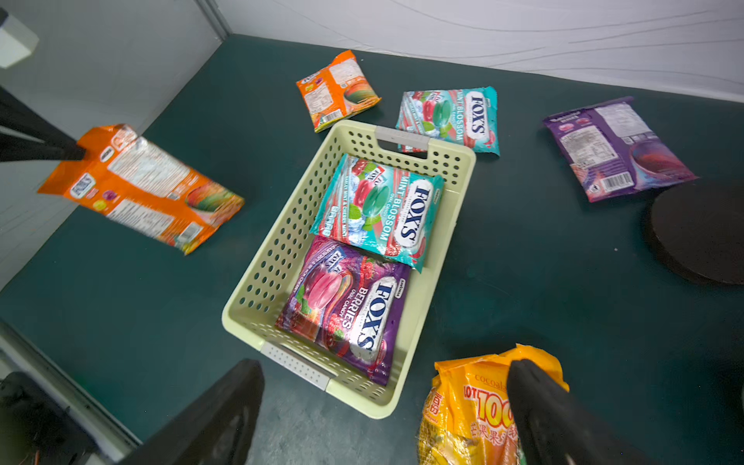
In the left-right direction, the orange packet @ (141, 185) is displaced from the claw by twelve inches to the left.
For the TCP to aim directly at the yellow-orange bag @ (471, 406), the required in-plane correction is three inches to the right and six inches down.
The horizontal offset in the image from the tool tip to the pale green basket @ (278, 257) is five inches to the left.
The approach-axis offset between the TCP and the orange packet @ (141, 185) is ten inches.
